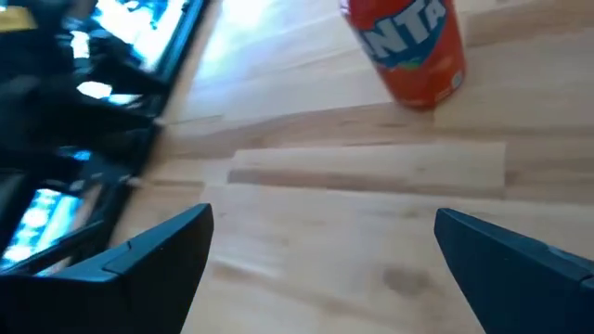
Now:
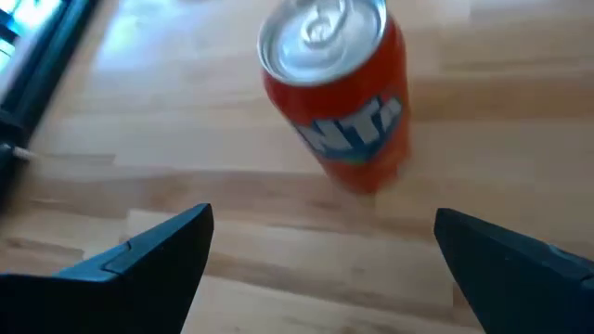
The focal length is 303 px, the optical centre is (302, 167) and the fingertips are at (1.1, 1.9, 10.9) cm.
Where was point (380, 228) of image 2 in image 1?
[441, 134]
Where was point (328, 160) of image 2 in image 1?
[389, 69]
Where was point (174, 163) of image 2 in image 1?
[269, 112]
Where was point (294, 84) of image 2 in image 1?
out of view
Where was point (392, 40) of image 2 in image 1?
out of view
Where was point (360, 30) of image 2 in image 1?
out of view
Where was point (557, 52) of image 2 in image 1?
out of view
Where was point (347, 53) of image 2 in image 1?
out of view
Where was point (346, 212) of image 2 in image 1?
[410, 127]
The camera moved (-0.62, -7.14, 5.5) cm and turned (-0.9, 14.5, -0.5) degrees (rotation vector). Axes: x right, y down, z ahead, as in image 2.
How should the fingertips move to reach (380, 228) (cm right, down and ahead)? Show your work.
In image 1: (441, 134)
Lens distortion: small
Corrected for the turn = (441, 134) rotated by (0.9, -14.5, 0.5) degrees = (357, 133)
Shift in y = 133 - 228 = -95 px
Pixels from centre = 133 - 167 = -34 px
Depth = (focal length * move down - pixels from centre * move ahead) / shift = (303 * (-7.14) - (-34) * 5.5) / (-95) = (-2163.42 - (-187)) / (-95) = -1976.42 / (-95) = 20.8 cm
Right of the camera = (x - centre x) * depth / focal length = (380 - 302) * 20.8 / 303 = 5.4 cm
Down from the camera = (y - centre y) * depth / focal length = (228 - 167) * 20.8 / 303 = 4.2 cm
Offset = (right, down, depth) - fingertips = (5.4, 4.2, 20.8) - (1.1, 1.9, 10.9) = (4.3, 2.3, 9.9) cm
Between the fingers? no
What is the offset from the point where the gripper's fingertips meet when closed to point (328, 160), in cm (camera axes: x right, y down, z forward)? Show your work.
In image 1: (389, 69)
Lens distortion: small
Corrected for the turn = (389, 69) rotated by (0.9, -14.5, 0.5) degrees = (311, 68)
Shift in y = 68 - 160 = -92 px
Pixels from centre = 68 - 167 = -99 px
Depth = (focal length * move down - pixels from centre * move ahead) / shift = (303 * (-7.14) - (-99) * 5.5) / (-92) = (-2163.42 - (-544.5)) / (-92) = -1618.92 / (-92) = 17.6 cm
Right of the camera = (x - centre x) * depth / focal length = (328 - 302) * 17.6 / 303 = 1.5 cm
Down from the camera = (y - centre y) * depth / focal length = (160 - 167) * 17.6 / 303 = -0.4 cm
Offset = (right, down, depth) - fingertips = (1.5, -0.4, 17.6) - (1.1, 1.9, 10.9) = (0.4, -2.3, 6.7) cm
Between the fingers? no
